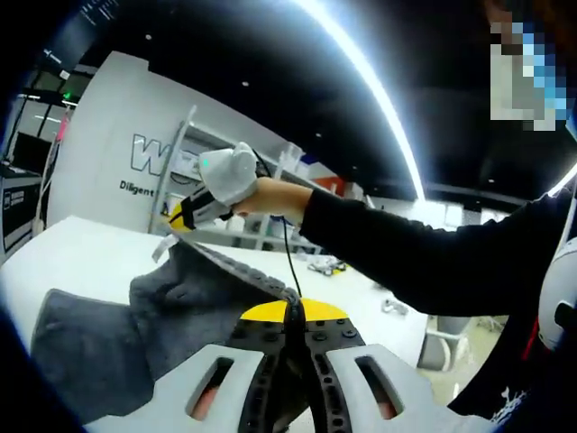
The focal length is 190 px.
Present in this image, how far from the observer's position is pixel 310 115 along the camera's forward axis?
9.487ft

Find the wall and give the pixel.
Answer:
(126, 153)

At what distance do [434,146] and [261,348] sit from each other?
3766 millimetres

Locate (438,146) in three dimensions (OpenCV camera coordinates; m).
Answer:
(2.589, -1.224, 2.465)

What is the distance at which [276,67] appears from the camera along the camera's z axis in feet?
6.39

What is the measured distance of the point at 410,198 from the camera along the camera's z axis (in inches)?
203.16

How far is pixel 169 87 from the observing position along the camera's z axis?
2.03m

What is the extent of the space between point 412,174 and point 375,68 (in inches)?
103.55

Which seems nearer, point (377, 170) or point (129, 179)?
point (129, 179)

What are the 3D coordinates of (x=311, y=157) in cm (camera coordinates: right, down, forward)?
(46.4, -138.8, 437.0)

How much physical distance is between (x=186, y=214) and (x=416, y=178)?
14.754ft

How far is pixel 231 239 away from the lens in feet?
10.59

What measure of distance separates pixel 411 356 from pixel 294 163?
329.6 centimetres

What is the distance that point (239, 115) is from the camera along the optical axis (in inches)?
119.88

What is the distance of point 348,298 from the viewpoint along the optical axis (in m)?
0.77

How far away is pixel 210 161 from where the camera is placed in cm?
22.9

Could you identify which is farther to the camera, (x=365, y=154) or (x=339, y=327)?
(x=365, y=154)

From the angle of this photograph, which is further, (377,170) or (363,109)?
(377,170)
